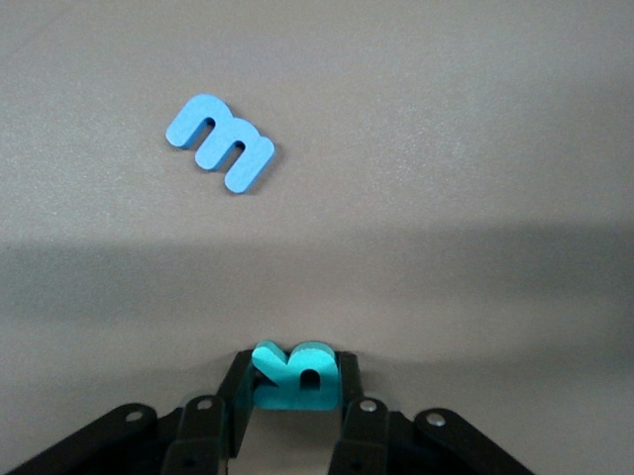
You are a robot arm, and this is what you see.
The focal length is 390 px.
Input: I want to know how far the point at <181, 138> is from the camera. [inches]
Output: 5 inches
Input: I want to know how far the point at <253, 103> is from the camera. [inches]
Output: 6 inches
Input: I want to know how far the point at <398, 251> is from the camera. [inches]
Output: 6 inches
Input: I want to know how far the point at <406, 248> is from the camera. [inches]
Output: 6 inches
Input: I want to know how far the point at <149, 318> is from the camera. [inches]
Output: 6 inches
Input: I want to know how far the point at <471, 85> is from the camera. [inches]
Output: 6 inches
